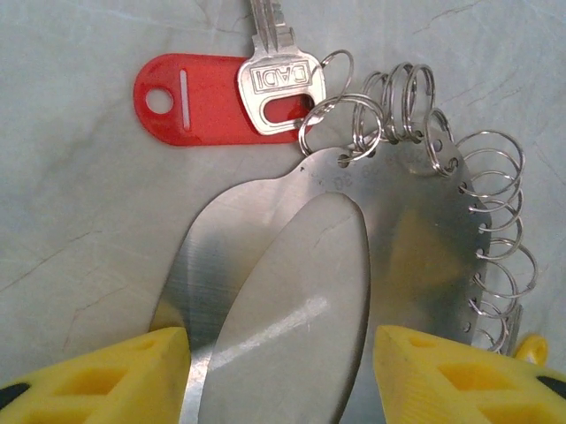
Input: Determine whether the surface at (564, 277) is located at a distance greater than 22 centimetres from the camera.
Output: no
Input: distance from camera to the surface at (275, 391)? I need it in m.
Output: 0.109
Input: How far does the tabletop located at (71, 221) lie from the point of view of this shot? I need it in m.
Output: 0.081
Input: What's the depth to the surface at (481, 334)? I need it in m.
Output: 0.145
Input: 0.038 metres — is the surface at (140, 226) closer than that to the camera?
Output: no
